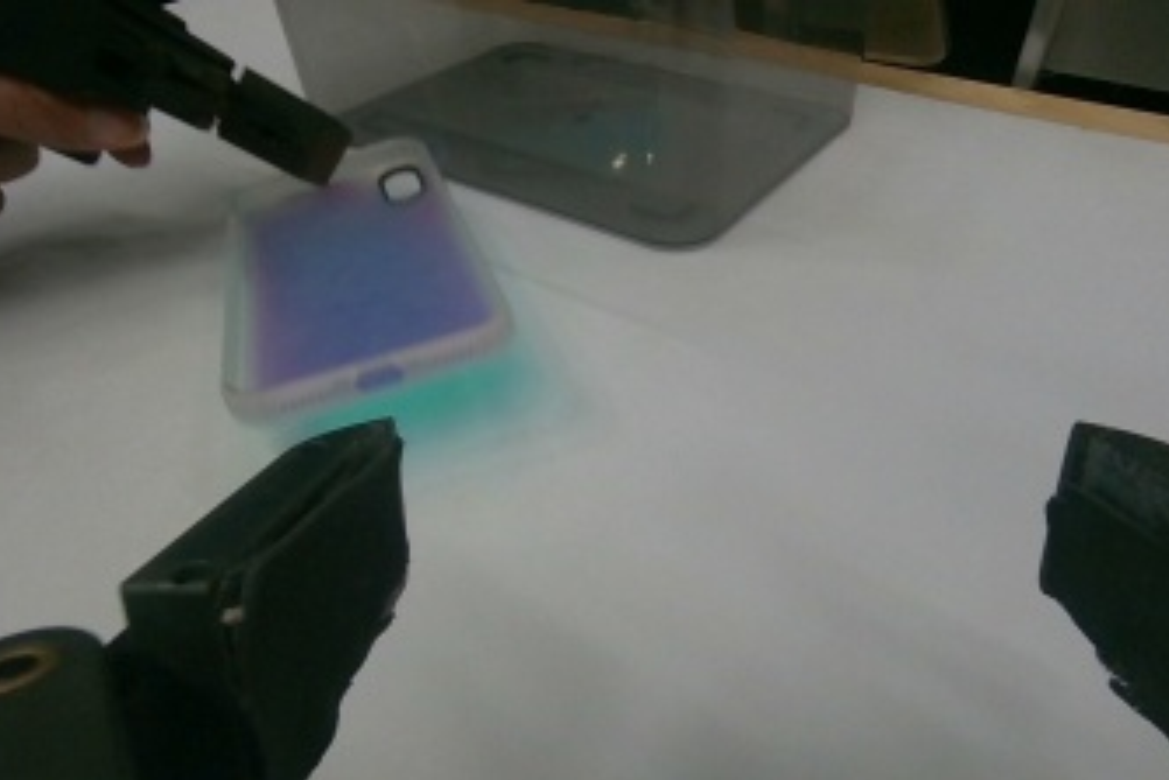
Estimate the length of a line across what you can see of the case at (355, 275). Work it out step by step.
True size ≈ 7.9 cm
Edge pixels: (224, 327), (472, 231)
Apparent size = √((472 - 224)² + (327 - 231)²) = 266 px
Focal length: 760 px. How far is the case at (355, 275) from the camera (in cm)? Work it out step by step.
Depth = focal length × true size / apparent size = 760 × 7.9 / 266 = 22.6 cm
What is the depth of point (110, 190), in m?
0.332
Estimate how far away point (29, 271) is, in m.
0.284
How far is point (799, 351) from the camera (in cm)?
24.2
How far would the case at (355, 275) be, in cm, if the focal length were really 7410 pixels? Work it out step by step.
Depth = focal length × true size / apparent size = 7410 × 7.9 / 266 = 220.1 cm
